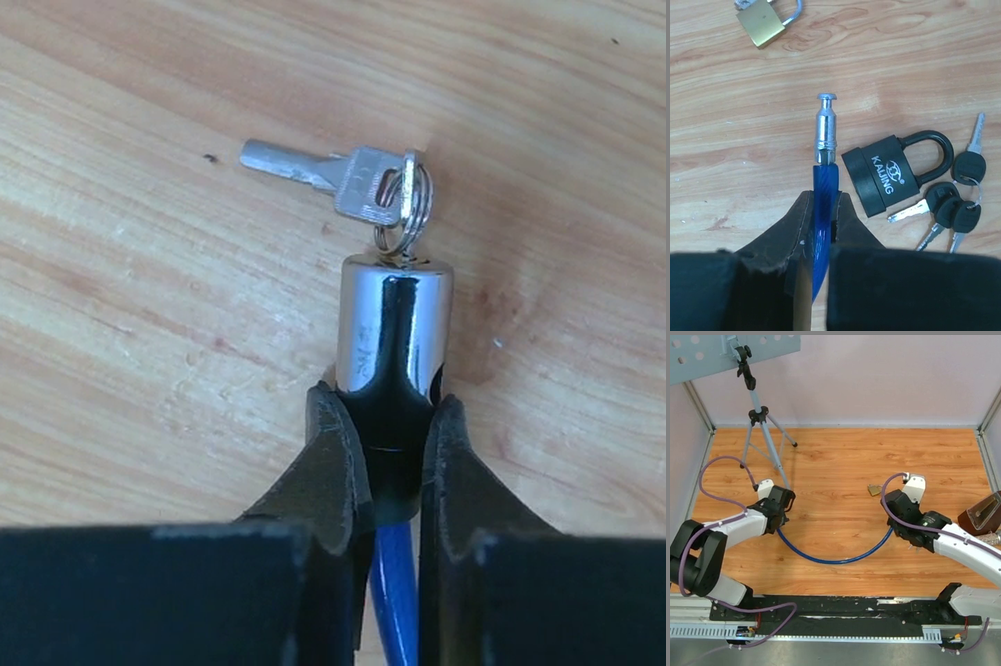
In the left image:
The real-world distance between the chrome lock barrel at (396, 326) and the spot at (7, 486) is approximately 0.12 meters.
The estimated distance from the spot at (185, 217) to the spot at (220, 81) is 0.03 meters.
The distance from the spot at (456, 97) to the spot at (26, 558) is 0.13 meters.
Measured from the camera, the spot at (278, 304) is 0.15 meters away.
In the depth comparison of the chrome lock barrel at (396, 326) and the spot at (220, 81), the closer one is the chrome lock barrel at (396, 326).
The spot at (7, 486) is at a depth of 0.17 meters.
